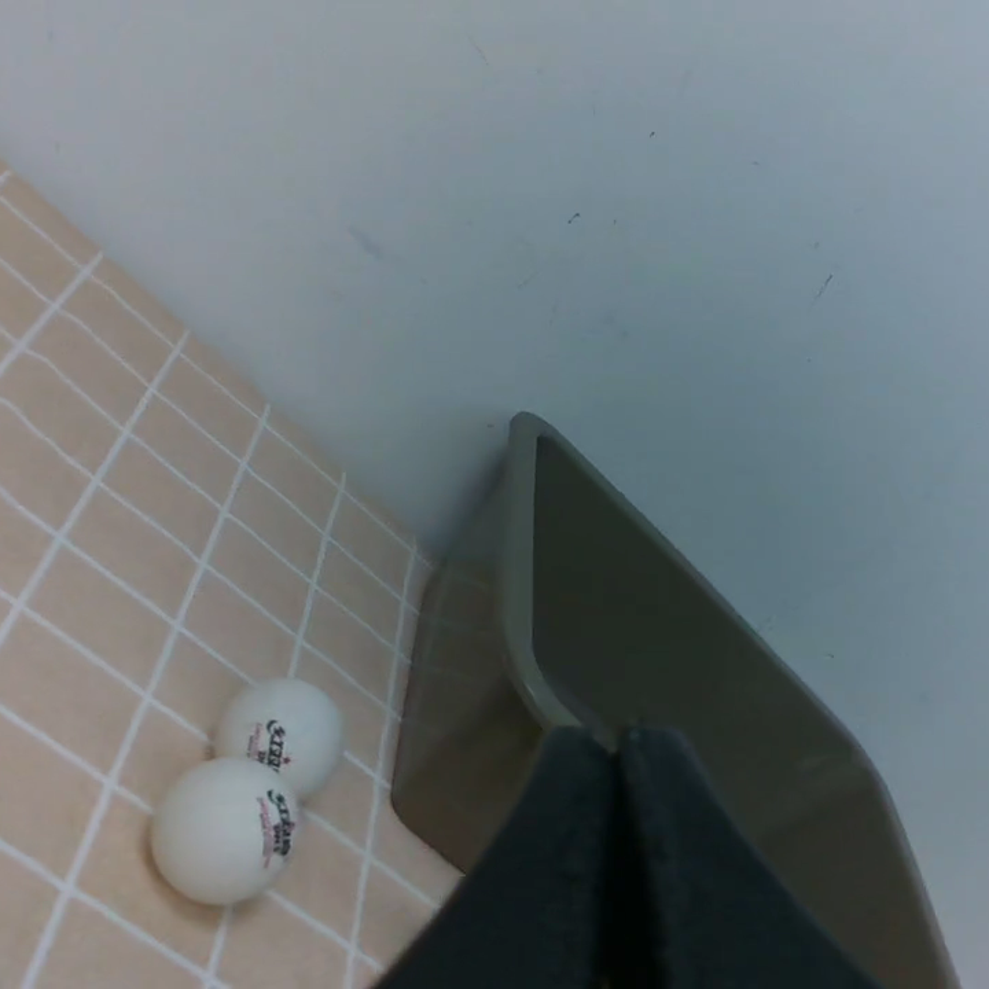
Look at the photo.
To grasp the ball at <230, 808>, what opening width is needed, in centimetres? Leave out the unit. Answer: 3.7
